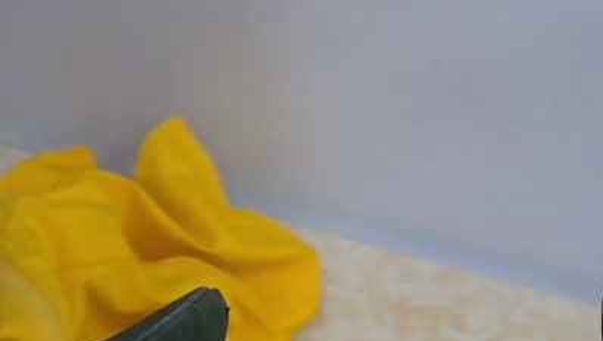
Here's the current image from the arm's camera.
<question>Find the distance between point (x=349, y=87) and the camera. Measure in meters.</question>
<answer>0.579 meters</answer>
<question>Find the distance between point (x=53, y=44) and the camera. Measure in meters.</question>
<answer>0.583 meters</answer>
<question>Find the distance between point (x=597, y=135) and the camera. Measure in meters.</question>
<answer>0.580 meters</answer>
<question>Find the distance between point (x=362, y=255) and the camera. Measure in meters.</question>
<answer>0.604 meters</answer>
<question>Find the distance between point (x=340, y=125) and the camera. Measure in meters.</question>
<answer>0.600 meters</answer>
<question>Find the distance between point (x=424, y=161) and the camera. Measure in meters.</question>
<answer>0.612 meters</answer>
